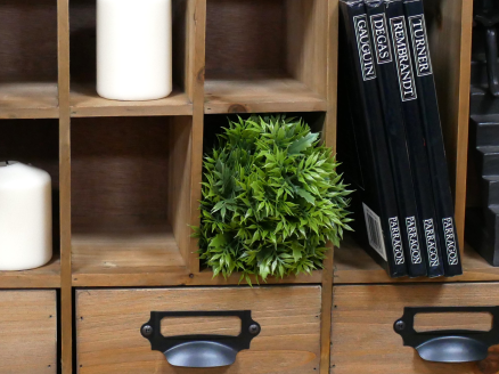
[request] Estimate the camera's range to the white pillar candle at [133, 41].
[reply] Measured from the camera, the white pillar candle at [133, 41] is 106.1 centimetres away.
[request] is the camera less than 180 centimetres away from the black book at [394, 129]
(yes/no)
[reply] Yes
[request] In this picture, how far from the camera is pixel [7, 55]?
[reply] Looking through the camera, pixel [7, 55] is about 119.1 centimetres away.
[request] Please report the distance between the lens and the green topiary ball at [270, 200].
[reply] Measured from the camera, the green topiary ball at [270, 200] is 102.9 centimetres away.
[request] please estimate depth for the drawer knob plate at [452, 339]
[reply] Along the camera's viewing axis, the drawer knob plate at [452, 339] is 108.1 centimetres out.
